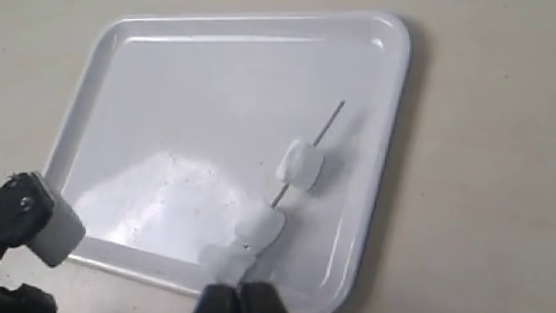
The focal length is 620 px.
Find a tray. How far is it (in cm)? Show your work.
Pixel: (189, 107)
Endpoints: (183, 292), (256, 15)
Size in pixels = sqrt((256 - 183)**2 + (292 - 15)**2) = 286 px
Physical size ~ 19.1 cm
Depth = focal length * physical size / size in pixels = 620 * 19.1 / 286 = 41.4 cm
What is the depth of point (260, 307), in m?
0.104
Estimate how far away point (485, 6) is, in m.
0.355
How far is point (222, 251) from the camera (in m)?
0.377
